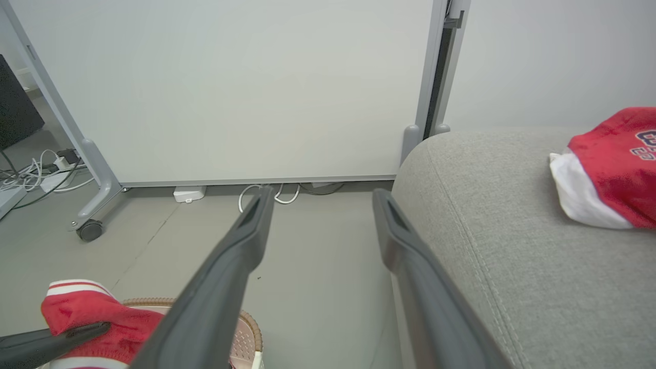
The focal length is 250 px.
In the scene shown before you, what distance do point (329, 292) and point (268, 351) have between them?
0.16 metres

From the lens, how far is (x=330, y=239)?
67.8 cm

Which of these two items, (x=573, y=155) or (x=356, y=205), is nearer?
(x=573, y=155)

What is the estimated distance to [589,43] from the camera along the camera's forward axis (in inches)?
20.59

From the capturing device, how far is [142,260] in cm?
65.0

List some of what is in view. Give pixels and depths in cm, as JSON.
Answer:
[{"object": "white panel", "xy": [255, 91], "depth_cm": 63.0}]

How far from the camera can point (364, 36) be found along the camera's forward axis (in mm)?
550

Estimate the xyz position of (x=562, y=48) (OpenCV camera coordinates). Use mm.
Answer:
(537, -304, 536)

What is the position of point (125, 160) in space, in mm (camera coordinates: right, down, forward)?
(-626, -71, 767)

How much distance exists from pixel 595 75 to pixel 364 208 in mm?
667

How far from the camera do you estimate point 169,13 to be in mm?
531

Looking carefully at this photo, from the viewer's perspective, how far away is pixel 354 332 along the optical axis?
48.6cm

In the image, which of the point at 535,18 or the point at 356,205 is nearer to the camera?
the point at 535,18

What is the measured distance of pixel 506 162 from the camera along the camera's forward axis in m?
0.30

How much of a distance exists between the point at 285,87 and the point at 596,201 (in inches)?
23.35

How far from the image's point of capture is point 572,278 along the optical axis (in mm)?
172

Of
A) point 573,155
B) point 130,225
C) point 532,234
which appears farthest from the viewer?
point 130,225

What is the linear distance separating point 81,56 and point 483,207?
89.9 cm
